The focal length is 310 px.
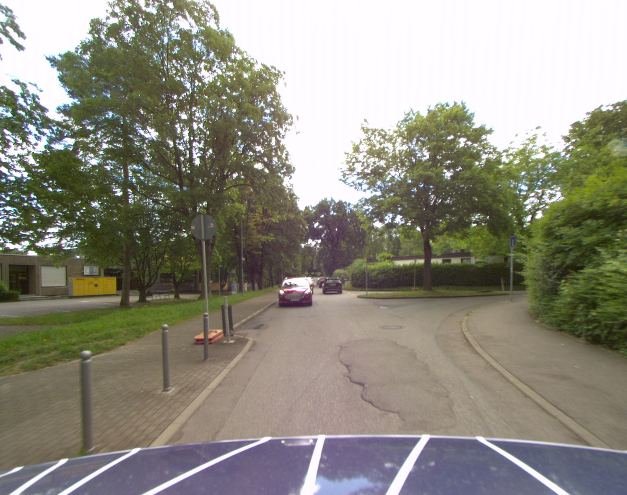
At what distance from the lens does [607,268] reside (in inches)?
202

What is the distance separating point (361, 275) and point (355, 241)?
30146mm

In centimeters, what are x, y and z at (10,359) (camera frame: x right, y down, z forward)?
(-621, 231, 629)

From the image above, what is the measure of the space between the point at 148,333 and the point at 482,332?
9270 mm

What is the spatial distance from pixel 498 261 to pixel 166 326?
118 ft

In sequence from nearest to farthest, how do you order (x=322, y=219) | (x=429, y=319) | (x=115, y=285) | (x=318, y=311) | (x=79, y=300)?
1. (x=429, y=319)
2. (x=318, y=311)
3. (x=79, y=300)
4. (x=115, y=285)
5. (x=322, y=219)

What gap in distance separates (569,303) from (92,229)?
18.1 meters

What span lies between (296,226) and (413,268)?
13.3 metres

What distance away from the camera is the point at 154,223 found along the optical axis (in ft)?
68.1

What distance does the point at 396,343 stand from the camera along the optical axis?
7.53 m

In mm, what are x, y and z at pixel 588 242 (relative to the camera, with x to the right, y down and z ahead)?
(5750, -101, 6317)

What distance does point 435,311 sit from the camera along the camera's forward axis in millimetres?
13782

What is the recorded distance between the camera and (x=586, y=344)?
5.46 meters

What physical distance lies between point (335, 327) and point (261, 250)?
80.0ft

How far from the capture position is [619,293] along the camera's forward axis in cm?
476

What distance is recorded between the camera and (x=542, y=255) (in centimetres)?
799

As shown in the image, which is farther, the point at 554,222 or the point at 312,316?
the point at 312,316

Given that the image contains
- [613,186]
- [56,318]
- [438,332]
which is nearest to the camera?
[613,186]

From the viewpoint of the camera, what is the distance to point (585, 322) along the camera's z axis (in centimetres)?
553

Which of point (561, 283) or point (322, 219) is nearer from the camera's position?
point (561, 283)

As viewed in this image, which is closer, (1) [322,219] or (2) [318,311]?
(2) [318,311]

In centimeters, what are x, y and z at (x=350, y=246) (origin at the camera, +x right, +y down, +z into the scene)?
(917, -5, 7520)

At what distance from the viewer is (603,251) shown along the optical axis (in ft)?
19.3
